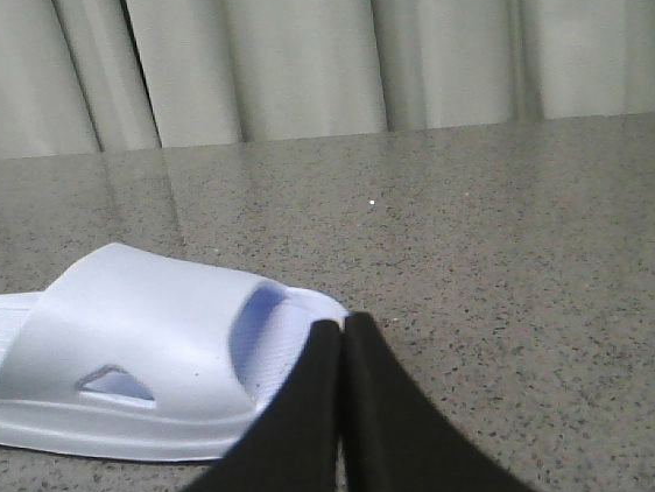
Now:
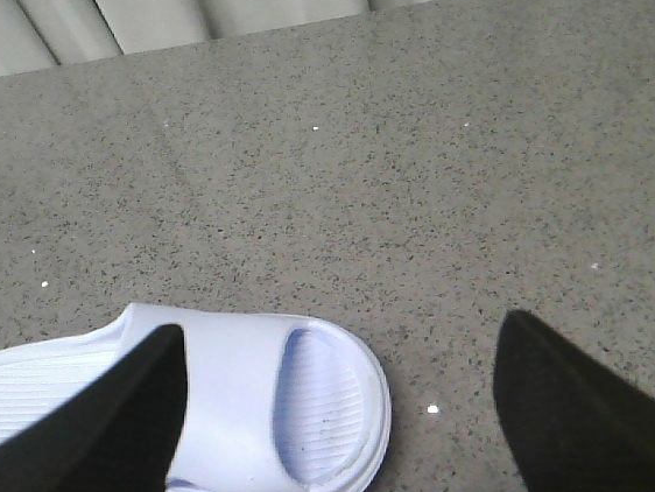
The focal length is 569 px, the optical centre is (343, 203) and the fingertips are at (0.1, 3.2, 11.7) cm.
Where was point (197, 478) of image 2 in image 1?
[138, 370]
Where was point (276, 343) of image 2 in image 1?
[244, 287]
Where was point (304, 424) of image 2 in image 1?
[266, 368]
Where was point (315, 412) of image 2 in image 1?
[279, 359]
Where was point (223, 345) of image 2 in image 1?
[187, 281]
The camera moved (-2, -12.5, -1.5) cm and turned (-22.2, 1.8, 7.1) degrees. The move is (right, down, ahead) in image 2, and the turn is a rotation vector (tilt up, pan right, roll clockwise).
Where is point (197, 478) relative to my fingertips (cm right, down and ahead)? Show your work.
In image 1: (138, 370)
Lens distortion: small
With the camera's turn undone = (138, 370) rotated by (22.2, -1.8, -7.1) degrees = (135, 170)
Disparity in y = 170 - 478 = -308 px
Pixels from centre = 170 - 203 = -33 px
Depth = (focal length × move down - pixels from centre × move ahead) / disparity = (569 × (-12.5) - (-33) × (-1.5)) / (-308) = (-7112.5 - 49.5) / (-308) = -7162 / (-308) = 23.3 cm
Right of the camera = (x - centre x) × depth / focal length = (197 - 343) × 23.3 / 569 = -6.0 cm
Down from the camera = (y - centre y) × depth / focal length = (478 - 203) × 23.3 / 569 = 11.3 cm
From the fingertips = (right, down, depth) - fingertips = (-6.0, 11.3, 23.3) - (0.1, 3.2, 11.7) = (-6.1, 8.1, 11.6) cm
Between the fingers? no
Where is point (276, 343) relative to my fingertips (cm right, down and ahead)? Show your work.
In image 1: (244, 287)
Lens distortion: small
With the camera's turn undone = (244, 287) rotated by (22.2, -1.8, -7.1) degrees = (221, 77)
Disparity in y = 77 - 343 = -266 px
Pixels from centre = 77 - 203 = -126 px
Depth = (focal length × move down - pixels from centre × move ahead) / disparity = (569 × (-12.5) - (-126) × (-1.5)) / (-266) = (-7112.5 - 189) / (-266) = -7301.5 / (-266) = 27.4 cm
Right of the camera = (x - centre x) × depth / focal length = (276 - 343) × 27.4 / 569 = -3.2 cm
Down from the camera = (y - centre y) × depth / focal length = (343 - 203) × 27.4 / 569 = 6.7 cm
From the fingertips = (right, down, depth) - fingertips = (-3.2, 6.7, 27.4) - (0.1, 3.2, 11.7) = (-3.3, 3.5, 15.7) cm
Between the fingers? no
